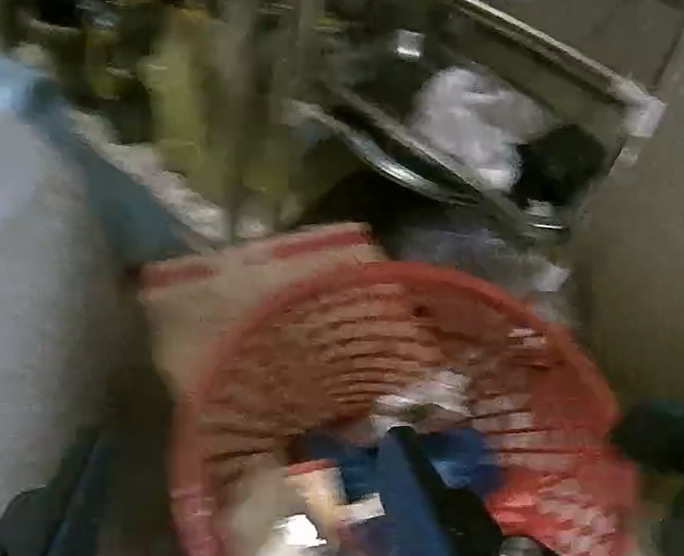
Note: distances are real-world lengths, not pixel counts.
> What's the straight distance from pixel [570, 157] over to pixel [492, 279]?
7.9 in.
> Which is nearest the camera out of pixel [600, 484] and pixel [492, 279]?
Pixel [600, 484].
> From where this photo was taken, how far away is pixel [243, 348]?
11.6 in.
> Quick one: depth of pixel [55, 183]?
10.2 in.
